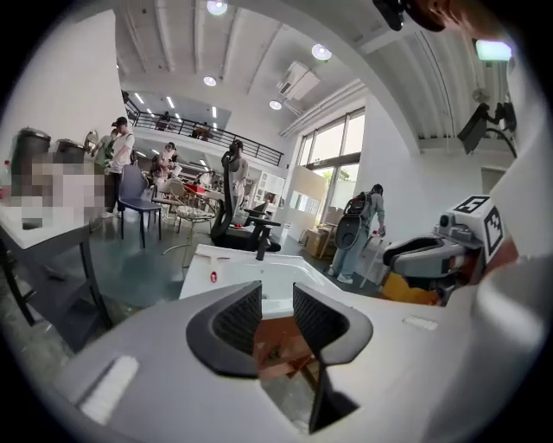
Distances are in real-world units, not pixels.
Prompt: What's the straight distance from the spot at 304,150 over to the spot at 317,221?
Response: 12.3 ft

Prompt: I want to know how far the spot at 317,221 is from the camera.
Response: 12.5 ft

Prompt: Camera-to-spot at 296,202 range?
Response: 10.9 ft

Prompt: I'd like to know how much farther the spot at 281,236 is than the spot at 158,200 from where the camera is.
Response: 6.1 ft

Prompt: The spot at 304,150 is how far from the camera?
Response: 18.4 ft

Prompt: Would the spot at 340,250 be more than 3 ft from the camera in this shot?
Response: yes

